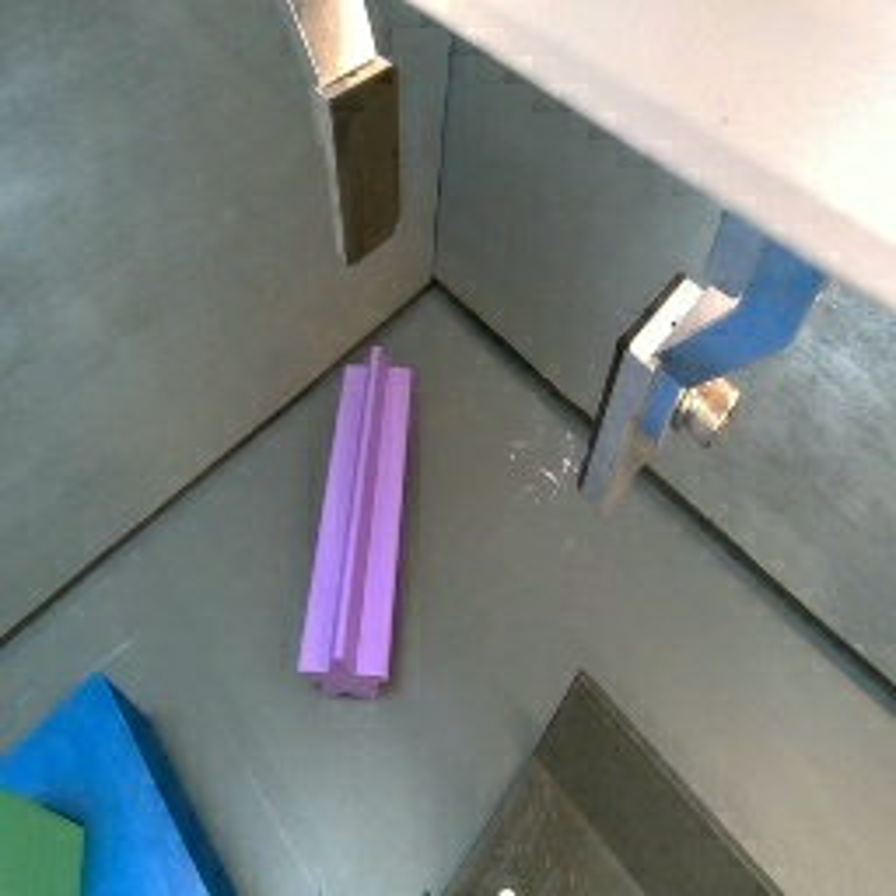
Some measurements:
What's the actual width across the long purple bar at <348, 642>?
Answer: 4.0 centimeters
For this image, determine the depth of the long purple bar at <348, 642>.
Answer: 25.4 centimeters
